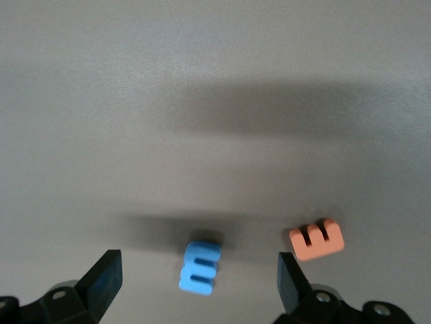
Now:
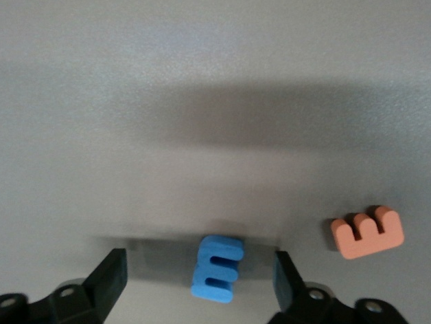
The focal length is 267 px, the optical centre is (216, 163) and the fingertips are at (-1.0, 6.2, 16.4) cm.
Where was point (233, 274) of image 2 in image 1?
[212, 271]
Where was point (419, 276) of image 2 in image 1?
[358, 274]
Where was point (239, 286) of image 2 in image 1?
[216, 281]
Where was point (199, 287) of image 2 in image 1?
[185, 282]
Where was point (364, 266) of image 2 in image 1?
[314, 267]
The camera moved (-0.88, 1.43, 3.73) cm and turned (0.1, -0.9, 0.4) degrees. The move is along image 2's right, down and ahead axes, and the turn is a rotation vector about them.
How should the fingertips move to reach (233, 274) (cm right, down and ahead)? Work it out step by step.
Same point in image 1: (212, 271)
Lens distortion: small
With the camera's turn undone = (212, 271) rotated by (-0.1, 0.9, -0.4) degrees = (217, 272)
Disparity in x = 217 − 233 = -16 px
Pixels from centre = 217 − 216 = 1 px
Depth = (focal length × move right − pixels from centre × move ahead) / disparity = (267 × (-0.88) − 1 × 3.73) / (-16) = (-234.96 − 3.73) / (-16) = -238.69 / (-16) = 14.9 cm
Right of the camera = (x − centre x) × depth / focal length = (233 − 216) × 14.9 / 267 = 0.9 cm
Down from the camera = (y − centre y) × depth / focal length = (274 − 163) × 14.9 / 267 = 6.2 cm
From the fingertips = (right, down, depth) − fingertips = (0.9, 6.2, 14.9) − (-1.0, 6.2, 16.4) = (1.9, 0.0, -1.5) cm
Between the fingers? yes
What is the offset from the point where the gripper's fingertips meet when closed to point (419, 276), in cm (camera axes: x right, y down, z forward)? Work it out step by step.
Same point in image 1: (358, 274)
Lens distortion: small
With the camera's turn undone = (358, 274) rotated by (-0.1, 0.9, -0.4) degrees = (364, 274)
Disparity in x = 364 − 419 = -55 px
Pixels from centre = 364 − 216 = 148 px
Depth = (focal length × move right − pixels from centre × move ahead) / disparity = (267 × (-0.88) − 148 × 3.73) / (-55) = (-234.96 − 552.04) / (-55) = -787 / (-55) = 14.3 cm
Right of the camera = (x − centre x) × depth / focal length = (419 − 216) × 14.3 / 267 = 10.9 cm
Down from the camera = (y − centre y) × depth / focal length = (276 − 163) × 14.3 / 267 = 6.1 cm
From the fingertips = (right, down, depth) − fingertips = (10.9, 6.1, 14.3) − (-1.0, 6.2, 16.4) = (11.9, -0.1, -2.1) cm
Between the fingers? no
